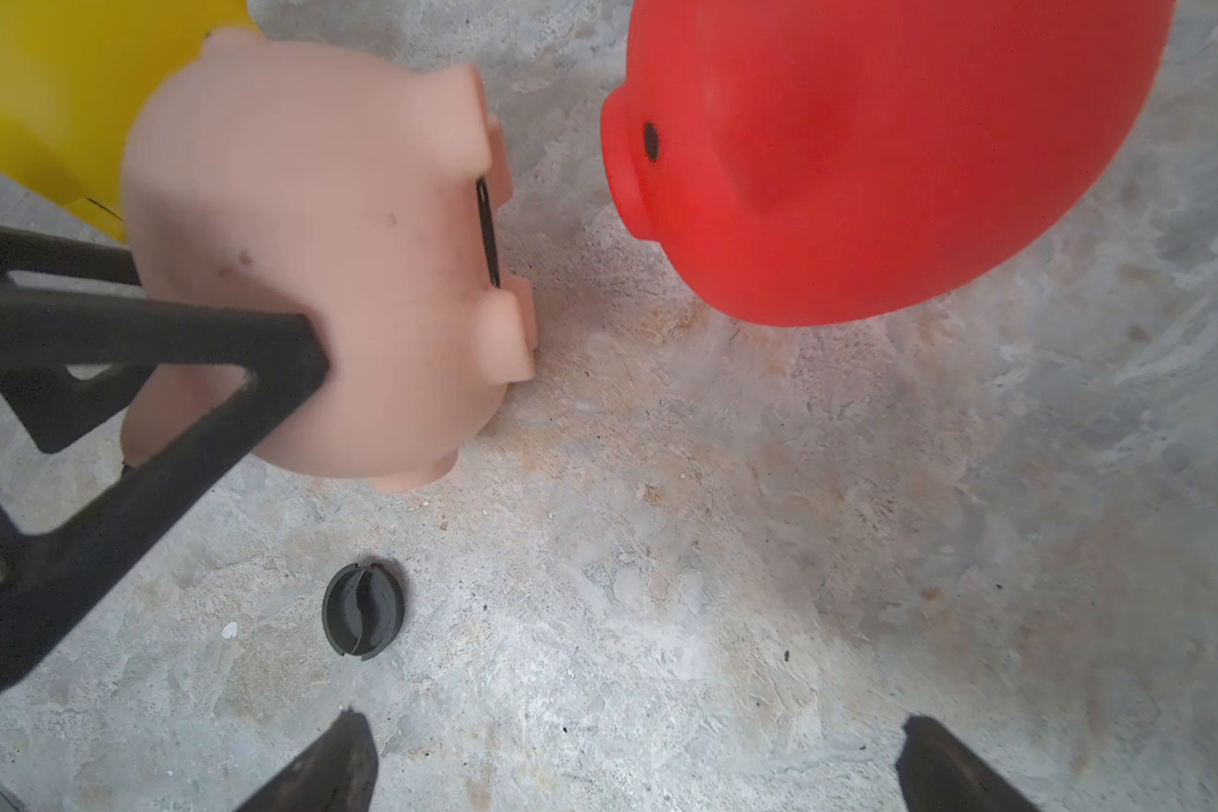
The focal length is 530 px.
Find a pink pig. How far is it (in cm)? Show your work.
Location: (309, 159)
Edges: (145, 290), (481, 230)
Span in pixels = sqrt((481 - 145)**2 + (290 - 230)**2) = 341 px
Real span ~ 7.9 cm
Depth = focal length * real span / span in pixels = 530 * 7.9 / 341 = 12.3 cm
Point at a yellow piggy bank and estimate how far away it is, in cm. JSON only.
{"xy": [63, 25], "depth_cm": 17.2}
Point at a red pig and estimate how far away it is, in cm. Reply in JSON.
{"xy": [874, 103], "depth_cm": 9.5}
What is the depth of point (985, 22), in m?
0.090
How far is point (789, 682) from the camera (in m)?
0.175
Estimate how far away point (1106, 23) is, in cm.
9.5
